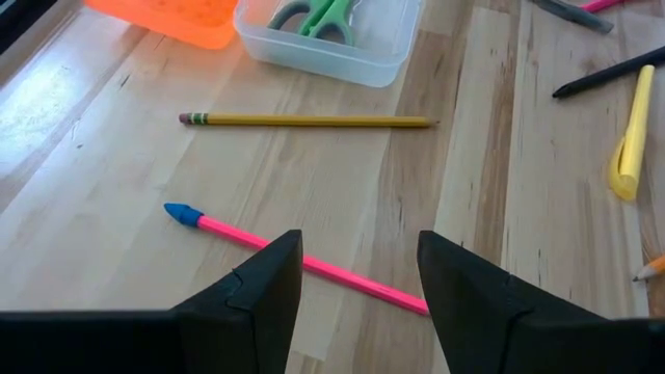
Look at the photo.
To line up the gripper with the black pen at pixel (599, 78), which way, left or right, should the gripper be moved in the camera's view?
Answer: right
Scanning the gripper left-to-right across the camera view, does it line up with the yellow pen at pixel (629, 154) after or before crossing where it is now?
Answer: after
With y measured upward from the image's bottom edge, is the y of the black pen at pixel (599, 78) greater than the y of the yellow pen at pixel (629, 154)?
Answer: yes
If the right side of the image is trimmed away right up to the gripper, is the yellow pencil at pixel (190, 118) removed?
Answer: no
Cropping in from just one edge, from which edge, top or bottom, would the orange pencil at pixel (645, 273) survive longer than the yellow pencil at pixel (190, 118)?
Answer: top
